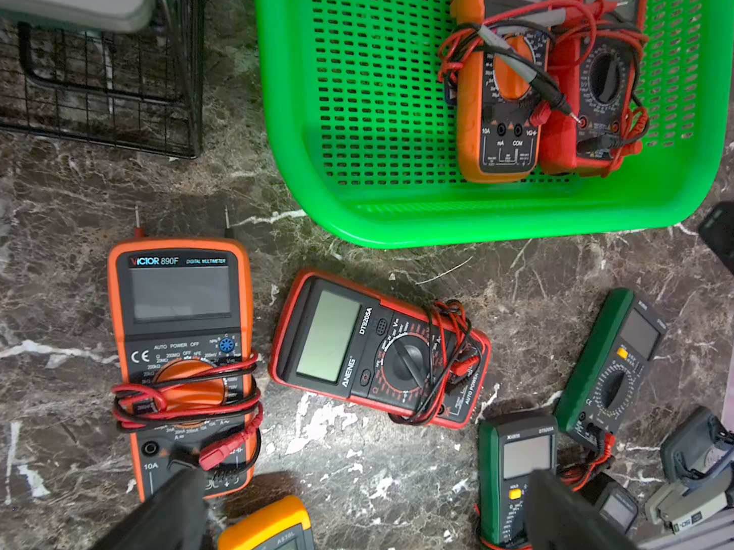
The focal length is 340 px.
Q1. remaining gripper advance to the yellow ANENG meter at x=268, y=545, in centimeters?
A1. I'd say 8.5 cm.

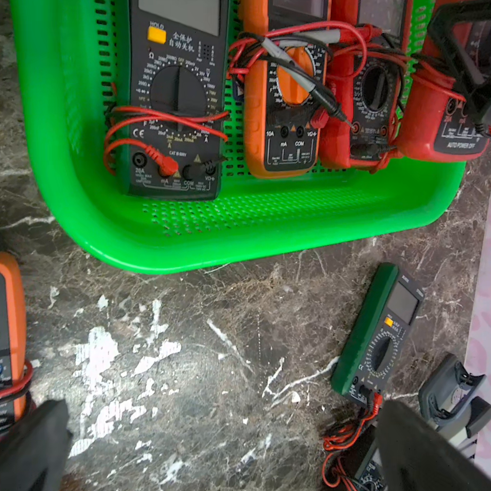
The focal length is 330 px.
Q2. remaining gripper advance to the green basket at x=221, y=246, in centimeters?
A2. I'd say 11.2 cm.

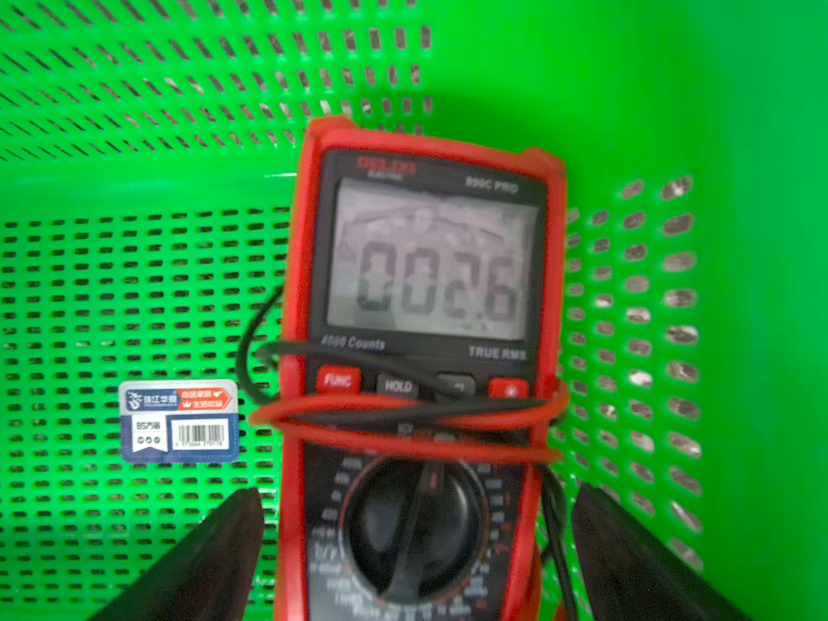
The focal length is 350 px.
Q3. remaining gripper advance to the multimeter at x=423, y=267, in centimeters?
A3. I'd say 2.3 cm.

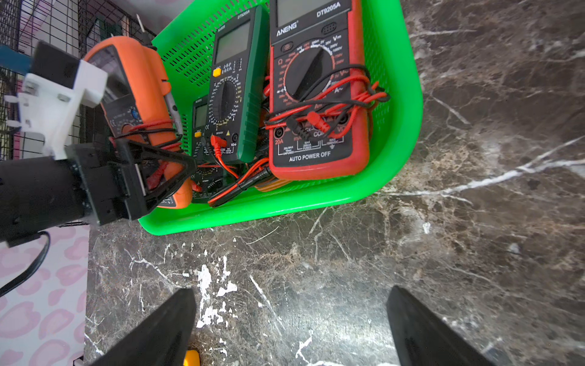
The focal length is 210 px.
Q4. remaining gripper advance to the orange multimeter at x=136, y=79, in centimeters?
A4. I'd say 16.6 cm.

